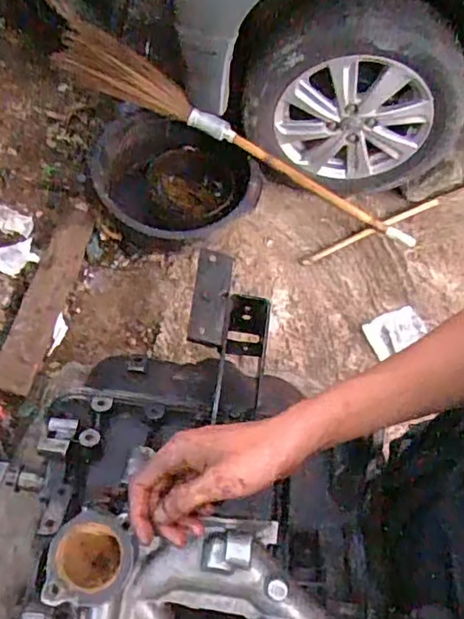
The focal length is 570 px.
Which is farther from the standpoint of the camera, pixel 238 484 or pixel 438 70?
pixel 438 70

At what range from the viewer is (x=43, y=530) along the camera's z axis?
527 mm

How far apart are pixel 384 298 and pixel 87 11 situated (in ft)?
3.89

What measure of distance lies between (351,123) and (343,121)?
2.3 centimetres

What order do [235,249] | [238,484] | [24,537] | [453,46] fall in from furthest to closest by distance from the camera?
[235,249]
[453,46]
[24,537]
[238,484]

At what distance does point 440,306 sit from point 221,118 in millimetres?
760

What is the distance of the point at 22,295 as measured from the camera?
1.46 metres

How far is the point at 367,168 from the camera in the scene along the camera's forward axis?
157.8 cm

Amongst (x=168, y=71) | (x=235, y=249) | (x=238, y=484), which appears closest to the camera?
(x=238, y=484)

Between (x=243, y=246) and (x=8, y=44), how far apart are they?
2.943 ft

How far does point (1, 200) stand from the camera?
155.0 centimetres

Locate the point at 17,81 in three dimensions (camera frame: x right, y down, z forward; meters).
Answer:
(-0.640, -0.680, 1.680)

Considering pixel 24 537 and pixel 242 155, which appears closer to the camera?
pixel 24 537

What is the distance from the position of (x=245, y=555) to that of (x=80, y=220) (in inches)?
47.88

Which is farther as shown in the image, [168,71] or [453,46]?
[168,71]

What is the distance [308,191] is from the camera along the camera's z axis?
1.61 meters

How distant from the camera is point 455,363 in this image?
43.2 cm

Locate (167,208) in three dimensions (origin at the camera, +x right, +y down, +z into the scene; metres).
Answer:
(-0.181, -0.286, 1.607)

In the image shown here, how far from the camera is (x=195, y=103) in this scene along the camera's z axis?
149.9 centimetres

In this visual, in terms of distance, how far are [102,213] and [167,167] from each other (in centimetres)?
21.8

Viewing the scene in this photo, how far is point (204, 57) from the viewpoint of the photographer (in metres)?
1.39

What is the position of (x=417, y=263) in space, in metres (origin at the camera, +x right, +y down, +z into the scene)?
(0.514, -0.131, 1.588)

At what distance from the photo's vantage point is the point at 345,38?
4.009ft
